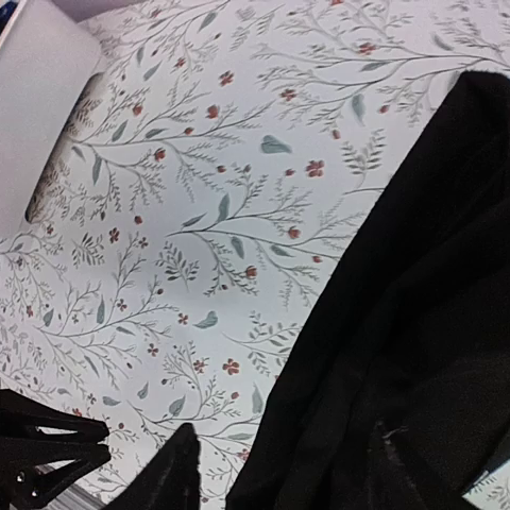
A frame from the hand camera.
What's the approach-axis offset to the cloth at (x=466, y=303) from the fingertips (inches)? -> 6.2in.
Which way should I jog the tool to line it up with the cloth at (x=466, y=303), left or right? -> Right.
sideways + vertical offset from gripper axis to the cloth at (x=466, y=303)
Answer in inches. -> 5.9in to the right, 2.4in down.
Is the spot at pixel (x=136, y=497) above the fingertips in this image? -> No.
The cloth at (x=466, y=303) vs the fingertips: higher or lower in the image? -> Higher.
